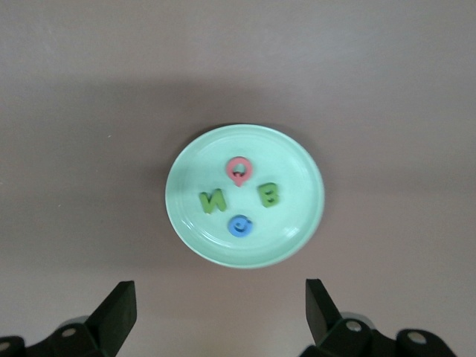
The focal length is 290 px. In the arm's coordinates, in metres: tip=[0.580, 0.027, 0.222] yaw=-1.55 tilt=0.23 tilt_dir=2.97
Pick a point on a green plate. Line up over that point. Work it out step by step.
Green plate: at (251, 224)
Spot straight below the gripper: (236, 168)
Offset right in the image: about 0.019 m
Offset up in the image: about -0.079 m
Image right, in the arm's axes = (cos(yaw), sin(yaw)) = (cos(-1.55), sin(-1.55)) = (0.021, -1.000)
Image up, in the arm's axes = (-sin(yaw), cos(yaw)) = (1.000, 0.021)
Move = offset right * image right + offset up * image up = 0.019 * (0.021, -1.000) + (-0.079) * (1.000, 0.021) = (-0.079, -0.021) m
Goal = tip + move = (0.580, 0.027) + (-0.079, -0.021) = (0.501, 0.006) m
Distance to move = sqrt((-0.079)^2 + (-0.021)^2) = 0.082 m
Lined up before moving (within 0.02 m)? 0.082 >= 0.02, so no
